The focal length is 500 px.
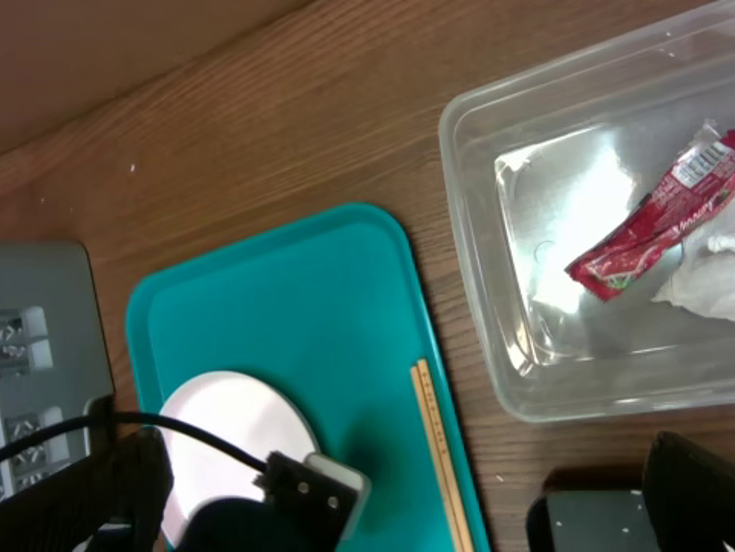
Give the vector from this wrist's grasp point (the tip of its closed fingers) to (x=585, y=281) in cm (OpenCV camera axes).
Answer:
(14.0, -3.1, 22.9)

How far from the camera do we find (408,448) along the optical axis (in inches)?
15.47

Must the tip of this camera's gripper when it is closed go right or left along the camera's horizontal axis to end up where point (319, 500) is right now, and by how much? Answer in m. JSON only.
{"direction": "left", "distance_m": 0.034}

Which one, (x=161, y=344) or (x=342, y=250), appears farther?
(x=161, y=344)

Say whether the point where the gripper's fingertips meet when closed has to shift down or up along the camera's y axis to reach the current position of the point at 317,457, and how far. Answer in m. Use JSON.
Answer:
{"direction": "down", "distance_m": 0.075}

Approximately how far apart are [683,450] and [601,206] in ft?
0.956

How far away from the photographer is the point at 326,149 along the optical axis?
42.9cm

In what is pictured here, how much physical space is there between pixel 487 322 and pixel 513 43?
21.7 centimetres

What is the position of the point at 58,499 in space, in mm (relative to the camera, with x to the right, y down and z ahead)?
(-41, 30, 70)

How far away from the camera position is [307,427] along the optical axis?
424 mm

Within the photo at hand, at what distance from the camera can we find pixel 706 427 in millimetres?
309

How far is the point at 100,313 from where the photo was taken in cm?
53.8

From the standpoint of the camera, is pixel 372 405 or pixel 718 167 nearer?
pixel 718 167

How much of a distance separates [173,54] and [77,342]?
294mm

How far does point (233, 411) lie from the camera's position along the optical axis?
46.1 centimetres

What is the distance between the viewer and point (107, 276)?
21.01 inches

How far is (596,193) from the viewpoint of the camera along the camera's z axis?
0.338 metres

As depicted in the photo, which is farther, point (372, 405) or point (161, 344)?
point (161, 344)

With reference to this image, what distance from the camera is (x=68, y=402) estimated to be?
48.7 cm

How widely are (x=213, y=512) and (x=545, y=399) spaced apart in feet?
0.779

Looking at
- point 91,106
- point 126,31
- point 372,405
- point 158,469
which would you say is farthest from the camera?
point 91,106

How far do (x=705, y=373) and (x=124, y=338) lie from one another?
0.513 m

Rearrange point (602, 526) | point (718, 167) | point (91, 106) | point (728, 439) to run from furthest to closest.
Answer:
point (91, 106), point (602, 526), point (728, 439), point (718, 167)

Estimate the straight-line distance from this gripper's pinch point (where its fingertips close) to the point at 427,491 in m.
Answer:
0.323

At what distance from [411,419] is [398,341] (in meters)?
0.062

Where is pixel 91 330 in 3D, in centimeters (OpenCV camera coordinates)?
(-28.0, 5.5, 52.6)

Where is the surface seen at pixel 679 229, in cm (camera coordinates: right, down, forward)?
(19.1, -2.9, 28.9)
